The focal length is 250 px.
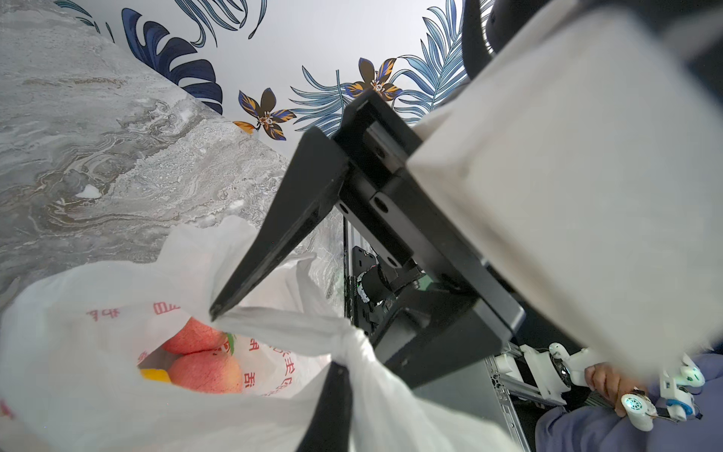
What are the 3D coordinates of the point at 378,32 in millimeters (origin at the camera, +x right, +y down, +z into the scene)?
(44, -337, 502)

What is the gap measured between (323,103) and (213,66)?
23.9 cm

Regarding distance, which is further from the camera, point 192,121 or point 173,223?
point 192,121

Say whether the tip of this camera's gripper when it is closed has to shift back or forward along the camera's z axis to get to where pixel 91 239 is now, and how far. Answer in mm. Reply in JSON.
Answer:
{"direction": "forward", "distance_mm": 184}

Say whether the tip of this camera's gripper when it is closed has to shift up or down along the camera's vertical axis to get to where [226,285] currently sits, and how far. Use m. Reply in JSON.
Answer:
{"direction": "up", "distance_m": 0.020}

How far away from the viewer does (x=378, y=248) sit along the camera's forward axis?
5.57 inches

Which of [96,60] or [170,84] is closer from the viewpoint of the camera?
[96,60]

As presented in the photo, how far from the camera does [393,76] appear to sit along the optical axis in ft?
1.818

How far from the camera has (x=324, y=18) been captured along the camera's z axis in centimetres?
48.5

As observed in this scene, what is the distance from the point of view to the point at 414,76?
55.6cm

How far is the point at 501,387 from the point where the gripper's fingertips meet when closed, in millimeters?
828

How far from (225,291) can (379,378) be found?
0.260ft

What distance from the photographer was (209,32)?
0.498 metres

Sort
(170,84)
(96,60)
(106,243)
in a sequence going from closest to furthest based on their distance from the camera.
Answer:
(106,243) < (96,60) < (170,84)

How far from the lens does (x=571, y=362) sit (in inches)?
32.68

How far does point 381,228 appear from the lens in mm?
135

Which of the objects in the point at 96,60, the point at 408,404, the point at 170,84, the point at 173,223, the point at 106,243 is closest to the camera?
the point at 408,404

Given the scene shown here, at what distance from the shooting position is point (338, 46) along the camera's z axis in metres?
0.515

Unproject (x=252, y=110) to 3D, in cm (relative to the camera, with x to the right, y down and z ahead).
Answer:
(-24.6, -22.9, 59.9)

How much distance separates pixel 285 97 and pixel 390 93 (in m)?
0.239

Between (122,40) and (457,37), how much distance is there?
2.193 feet

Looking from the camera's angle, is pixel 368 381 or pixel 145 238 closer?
pixel 368 381

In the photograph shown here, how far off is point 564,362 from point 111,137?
4.183ft

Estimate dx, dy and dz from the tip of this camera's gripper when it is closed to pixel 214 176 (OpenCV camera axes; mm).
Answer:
(-247, -111, 344)

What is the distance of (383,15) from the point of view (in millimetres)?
485

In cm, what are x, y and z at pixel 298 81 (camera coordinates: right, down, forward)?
(-12.7, -27.3, 55.9)

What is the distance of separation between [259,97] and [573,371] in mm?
1200
